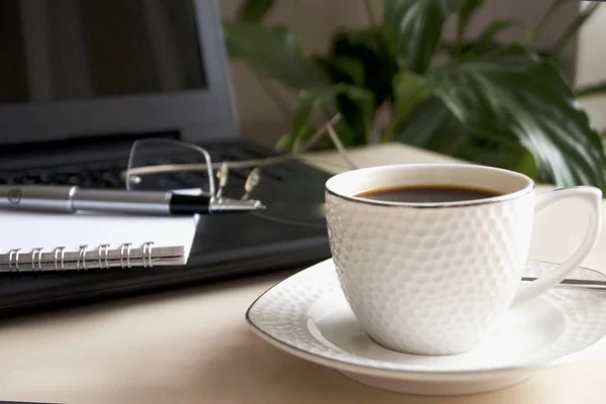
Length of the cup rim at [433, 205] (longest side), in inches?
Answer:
At its longest, the cup rim at [433, 205] measures roughly 3.3 inches.
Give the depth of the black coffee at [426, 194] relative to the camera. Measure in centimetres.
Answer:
From where the picture was taken, the black coffee at [426, 194] is about 44.3 centimetres away.
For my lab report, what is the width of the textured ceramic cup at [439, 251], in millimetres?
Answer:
For the textured ceramic cup at [439, 251], the width is 74 millimetres.
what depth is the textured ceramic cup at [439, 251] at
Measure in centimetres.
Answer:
The camera sees the textured ceramic cup at [439, 251] at a depth of 39.5 centimetres.
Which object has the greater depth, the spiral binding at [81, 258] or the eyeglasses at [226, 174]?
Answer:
From the camera's viewpoint, the farther of the spiral binding at [81, 258] and the eyeglasses at [226, 174] is the eyeglasses.
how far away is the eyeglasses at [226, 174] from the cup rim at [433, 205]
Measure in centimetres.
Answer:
A string stretched from the cup rim at [433, 205] to the eyeglasses at [226, 174] would measure 28.7 centimetres.
